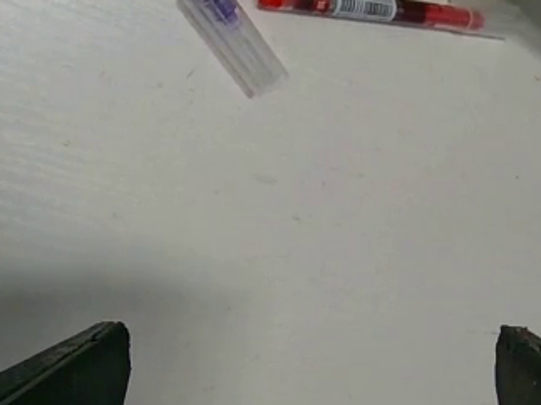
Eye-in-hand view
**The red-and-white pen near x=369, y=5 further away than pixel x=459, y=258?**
No.

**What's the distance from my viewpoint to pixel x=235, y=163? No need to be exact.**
0.25 metres.

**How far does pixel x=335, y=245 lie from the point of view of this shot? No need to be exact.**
0.29 metres.

